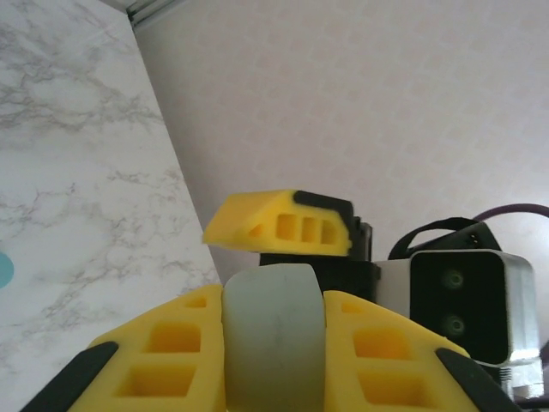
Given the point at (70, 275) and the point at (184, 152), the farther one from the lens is the point at (184, 152).
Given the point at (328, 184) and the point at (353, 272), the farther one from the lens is the point at (328, 184).
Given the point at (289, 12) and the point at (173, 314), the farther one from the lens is the point at (289, 12).
